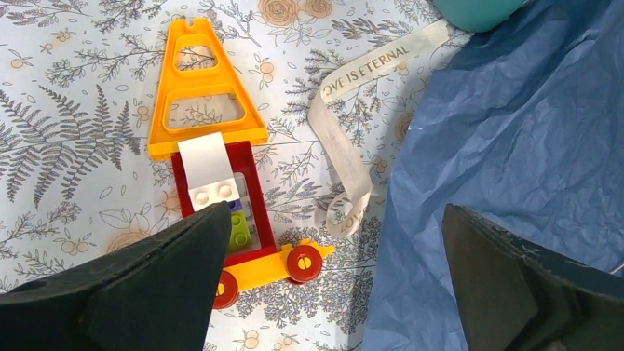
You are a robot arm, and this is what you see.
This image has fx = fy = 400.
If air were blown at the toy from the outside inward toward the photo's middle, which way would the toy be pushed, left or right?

Right.

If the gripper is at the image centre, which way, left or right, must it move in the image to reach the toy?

Left.

